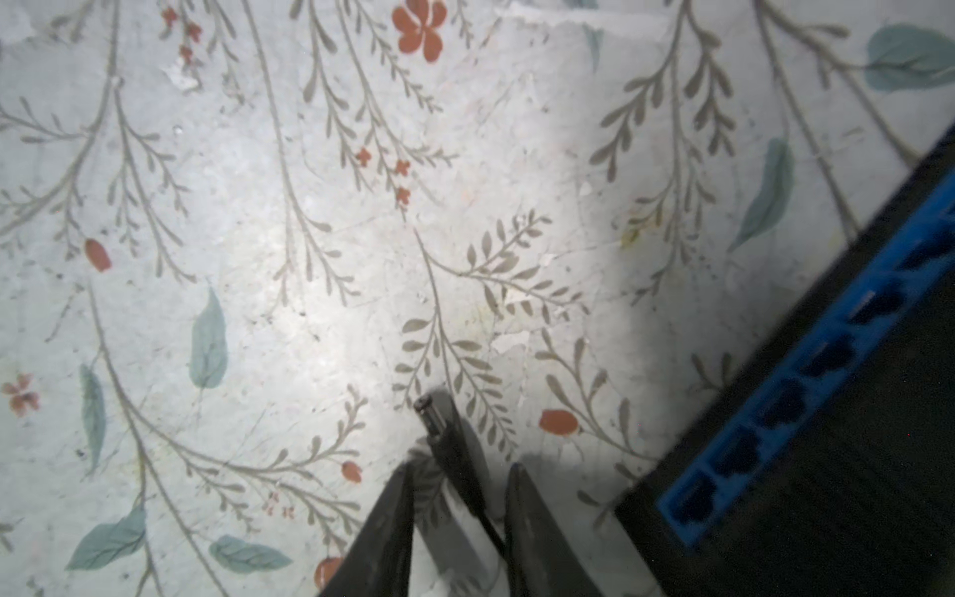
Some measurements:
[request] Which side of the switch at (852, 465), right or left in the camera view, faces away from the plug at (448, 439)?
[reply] right
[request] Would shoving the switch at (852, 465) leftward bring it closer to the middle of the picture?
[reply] yes
